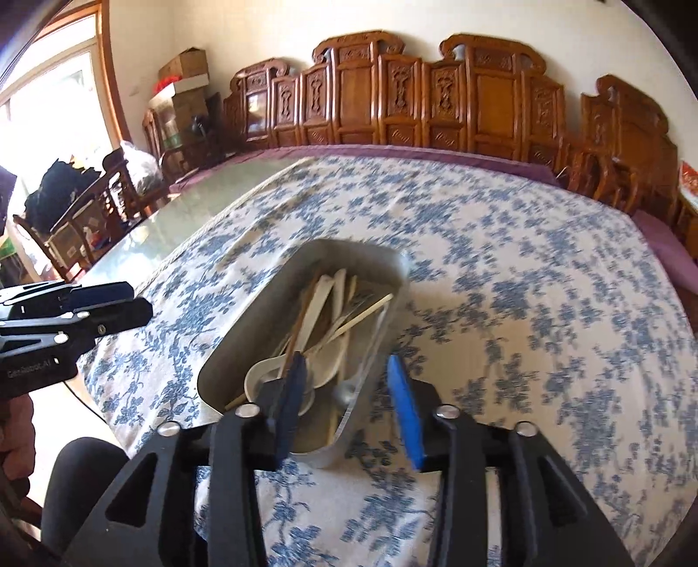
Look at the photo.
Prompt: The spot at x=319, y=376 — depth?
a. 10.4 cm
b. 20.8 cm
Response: b.

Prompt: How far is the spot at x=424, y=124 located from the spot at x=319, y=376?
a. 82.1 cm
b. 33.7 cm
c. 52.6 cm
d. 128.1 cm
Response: d.

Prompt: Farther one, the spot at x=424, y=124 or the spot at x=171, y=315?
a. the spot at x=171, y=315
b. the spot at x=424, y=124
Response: b.

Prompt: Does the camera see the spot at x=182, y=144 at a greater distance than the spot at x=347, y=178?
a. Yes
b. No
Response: a.

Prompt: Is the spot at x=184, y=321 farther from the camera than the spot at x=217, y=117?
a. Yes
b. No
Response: b.

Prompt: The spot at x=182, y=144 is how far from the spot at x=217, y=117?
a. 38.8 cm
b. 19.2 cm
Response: a.

